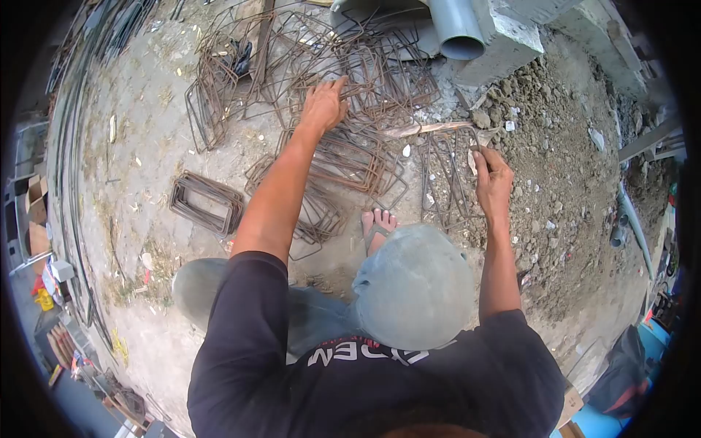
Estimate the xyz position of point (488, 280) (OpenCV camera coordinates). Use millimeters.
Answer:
(276, 129, 372)

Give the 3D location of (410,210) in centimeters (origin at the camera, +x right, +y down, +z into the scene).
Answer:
(17.4, -1.5, 62.4)

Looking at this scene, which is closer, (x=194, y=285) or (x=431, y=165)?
(x=194, y=285)

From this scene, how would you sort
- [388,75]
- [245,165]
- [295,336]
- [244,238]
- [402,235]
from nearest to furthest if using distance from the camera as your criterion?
[402,235] < [244,238] < [295,336] < [388,75] < [245,165]

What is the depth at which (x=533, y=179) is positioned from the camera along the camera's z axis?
556 mm

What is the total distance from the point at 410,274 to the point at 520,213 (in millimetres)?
653

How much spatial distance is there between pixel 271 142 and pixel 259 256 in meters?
0.45

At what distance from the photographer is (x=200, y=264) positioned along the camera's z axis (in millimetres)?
303

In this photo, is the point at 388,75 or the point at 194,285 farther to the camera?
the point at 388,75

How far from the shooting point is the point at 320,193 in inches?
24.41

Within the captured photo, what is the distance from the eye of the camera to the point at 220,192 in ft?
1.88

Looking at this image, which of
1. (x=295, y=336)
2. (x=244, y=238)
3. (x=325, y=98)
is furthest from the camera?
(x=325, y=98)

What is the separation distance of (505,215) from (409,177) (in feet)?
1.00

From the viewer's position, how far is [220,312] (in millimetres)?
199

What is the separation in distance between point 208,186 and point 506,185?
2.446ft

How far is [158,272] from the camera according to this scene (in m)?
0.67

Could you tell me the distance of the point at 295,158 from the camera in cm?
35.9

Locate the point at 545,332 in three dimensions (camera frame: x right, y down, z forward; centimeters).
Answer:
(104.3, 62.1, 72.3)

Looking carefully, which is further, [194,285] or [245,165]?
[245,165]

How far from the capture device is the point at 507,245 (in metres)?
0.34

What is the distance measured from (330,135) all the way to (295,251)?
1.126 ft

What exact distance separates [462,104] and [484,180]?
332mm

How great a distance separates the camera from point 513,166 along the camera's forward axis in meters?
0.56
